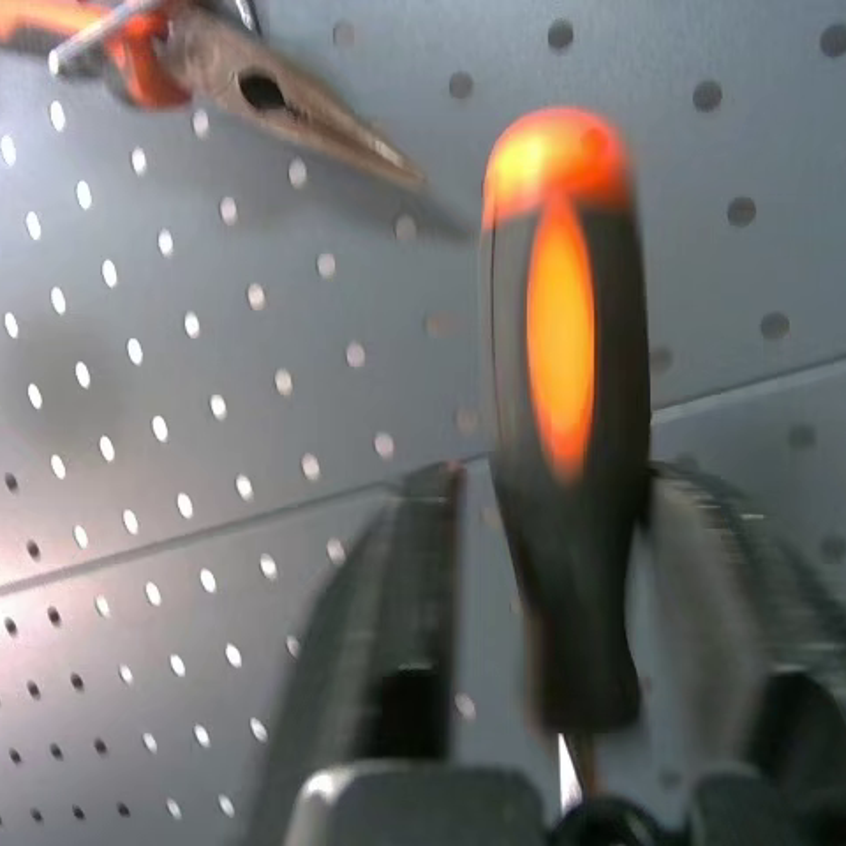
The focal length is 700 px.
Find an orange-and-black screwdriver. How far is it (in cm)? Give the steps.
Pixel: (563, 404)
Opposite edges: (494, 423), (649, 416)
Size in pixels = sqrt((649 - 494)**2 + (423 - 416)**2) = 155 px
True size ~ 2.2 cm
Depth = focal length * true size / size in pixels = 700 * 2.2 / 155 = 9.9 cm
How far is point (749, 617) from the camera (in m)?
0.073
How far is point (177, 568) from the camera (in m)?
0.220
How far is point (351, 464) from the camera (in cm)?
19.1
